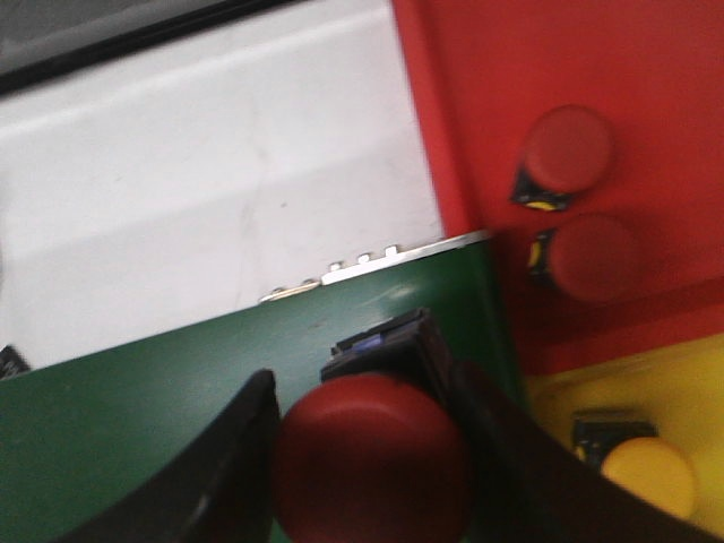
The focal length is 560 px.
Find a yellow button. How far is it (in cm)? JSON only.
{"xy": [647, 466], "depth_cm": 22.9}
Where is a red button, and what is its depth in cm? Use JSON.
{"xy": [370, 458], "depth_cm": 9.0}
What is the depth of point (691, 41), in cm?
30.8
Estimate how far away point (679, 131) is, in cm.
30.6
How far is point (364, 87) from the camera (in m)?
0.338
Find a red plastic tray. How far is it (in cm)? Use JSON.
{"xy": [491, 62], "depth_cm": 32.6}
